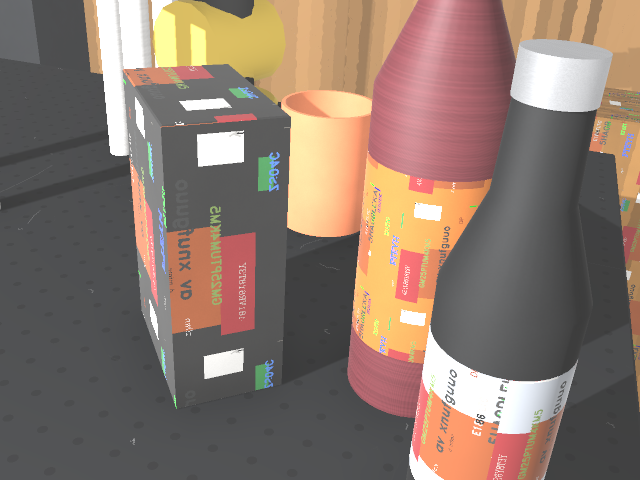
What distance separates the bottle at (515, 284) from the camera? Tell me briefly.
Close to 0.245 m.
Quick check: how far is the box at (209, 226) from the bottle at (515, 284)? Tell me briefly.
They're about 0.168 m apart.
I'd like to know which is nearer the camera: the mug at (327, 161) or the box at (209, 226). Tell me briefly.
Should be the box.
camera to the spot at (291, 313) distance pls
Tell me briefly.
Approximately 0.493 m.
Now determine: the spot at (398, 474) or the spot at (147, 336), which is farther from the camera? Tell me briefly.
That's the spot at (147, 336).
